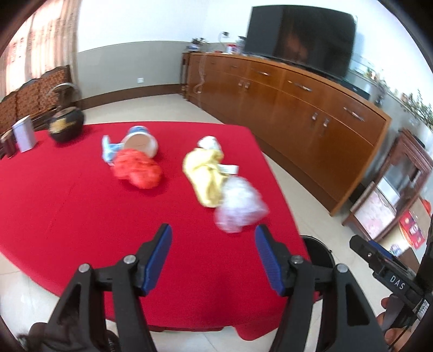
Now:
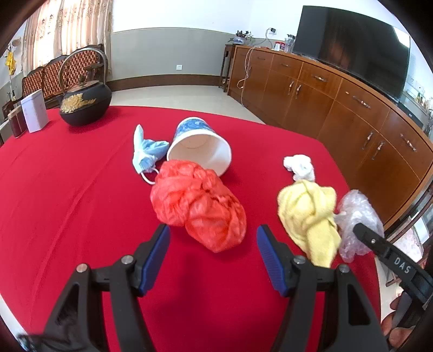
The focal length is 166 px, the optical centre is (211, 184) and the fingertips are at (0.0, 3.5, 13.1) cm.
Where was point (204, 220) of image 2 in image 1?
[135, 172]
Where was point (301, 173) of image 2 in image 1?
[206, 147]
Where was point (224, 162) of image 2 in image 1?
[153, 148]
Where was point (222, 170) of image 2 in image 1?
[153, 153]
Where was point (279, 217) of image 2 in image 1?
[184, 172]
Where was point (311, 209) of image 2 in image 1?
[194, 161]
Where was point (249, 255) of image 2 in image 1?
[165, 194]
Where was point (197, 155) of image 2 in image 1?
[140, 148]
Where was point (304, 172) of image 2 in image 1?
[209, 146]
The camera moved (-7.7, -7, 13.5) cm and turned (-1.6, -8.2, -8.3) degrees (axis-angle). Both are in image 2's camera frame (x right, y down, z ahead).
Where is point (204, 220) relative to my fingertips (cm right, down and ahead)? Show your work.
Match in image 1: (135, 172)
Lens distortion: small
Corrected for the turn = (135, 172) rotated by (1.6, 8.2, 8.3) degrees = (165, 159)
Shift in y = 159 - 220 = -61 px
Pixels from centre = 159 - 184 = -25 px
Depth = (focal length * move down - pixels from centre * move ahead) / shift = (166 * (-7) - (-25) * 13.5) / (-61) = (-1162 - (-337.5)) / (-61) = -824.5 / (-61) = 13.5 cm
Right of the camera = (x - centre x) * depth / focal length = (204 - 211) * 13.5 / 166 = -0.6 cm
Down from the camera = (y - centre y) * depth / focal length = (220 - 184) * 13.5 / 166 = 2.9 cm
Offset = (right, down, depth) - fingertips = (-0.6, 2.9, 13.5) - (0.0, 3.5, 13.1) = (-0.6, -0.6, 0.4) cm
Between the fingers? maybe
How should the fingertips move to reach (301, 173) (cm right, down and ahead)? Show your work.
Match in image 1: (206, 147)
Lens distortion: too large to triangulate
Depth by eye: about 22.1 cm
Right of the camera: about 13.5 cm
Down from the camera: about -1.6 cm
Offset = (right, down, depth) - fingertips = (13.5, -1.6, 22.1) - (0.0, 3.5, 13.1) = (13.5, -5.1, 9.0) cm
Between the fingers? no
